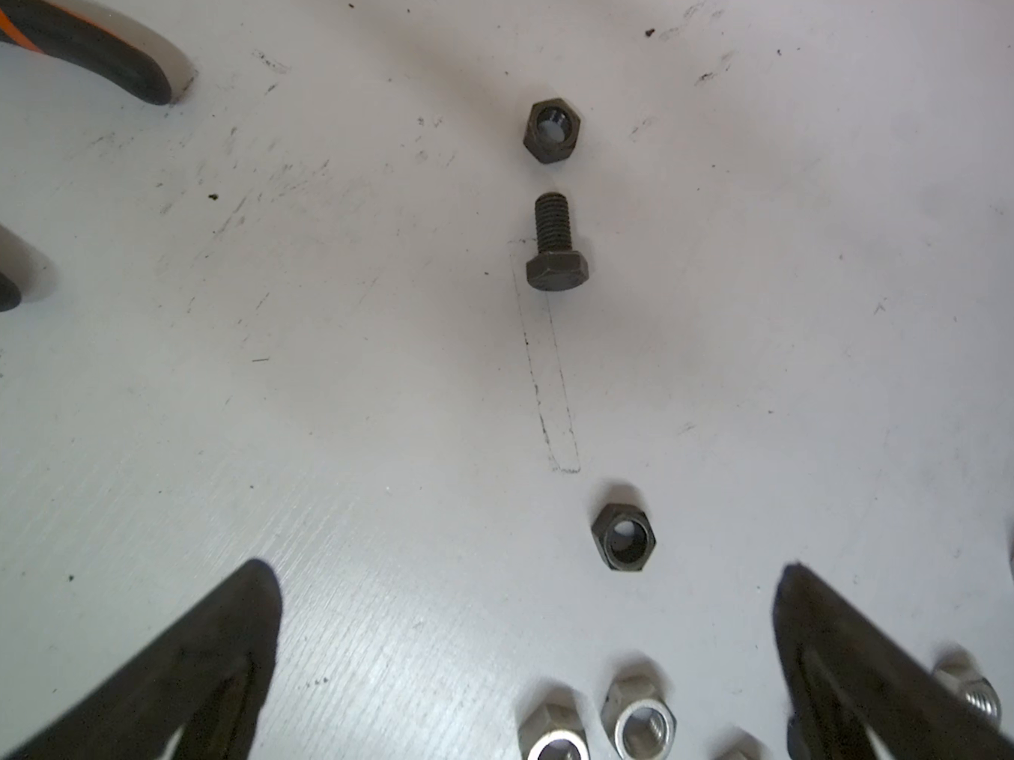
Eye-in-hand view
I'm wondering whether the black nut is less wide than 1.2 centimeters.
Nope

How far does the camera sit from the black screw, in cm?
18.7 centimeters

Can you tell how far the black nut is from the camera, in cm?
19.7 centimeters

